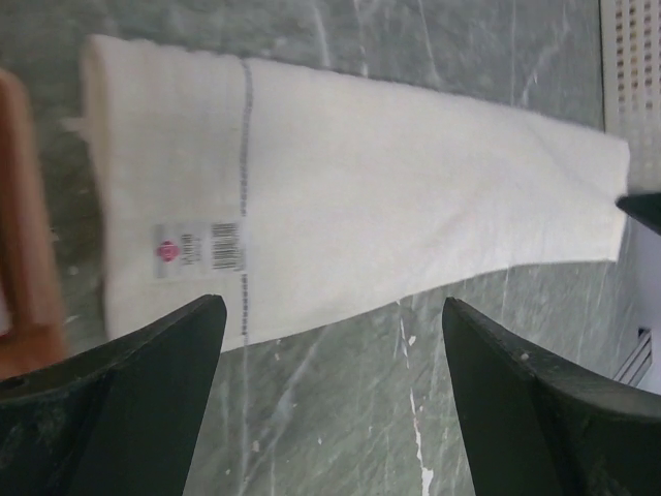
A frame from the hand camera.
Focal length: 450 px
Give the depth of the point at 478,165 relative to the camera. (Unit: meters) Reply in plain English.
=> The range from the camera to the point at 478,165 is 0.395 m.
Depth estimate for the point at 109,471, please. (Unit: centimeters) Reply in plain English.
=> Seen from the camera, the point at 109,471 lies at a depth of 8.0 cm.
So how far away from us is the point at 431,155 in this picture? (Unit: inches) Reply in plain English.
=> The point at 431,155 lies at roughly 13.8 in from the camera.
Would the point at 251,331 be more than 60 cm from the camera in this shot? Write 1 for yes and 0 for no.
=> 0
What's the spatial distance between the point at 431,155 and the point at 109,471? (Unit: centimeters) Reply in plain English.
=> The segment joining the point at 431,155 and the point at 109,471 has a length of 31.7 cm.
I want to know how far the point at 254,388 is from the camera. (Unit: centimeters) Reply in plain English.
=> From the viewpoint of this photo, the point at 254,388 is 25.7 cm away.
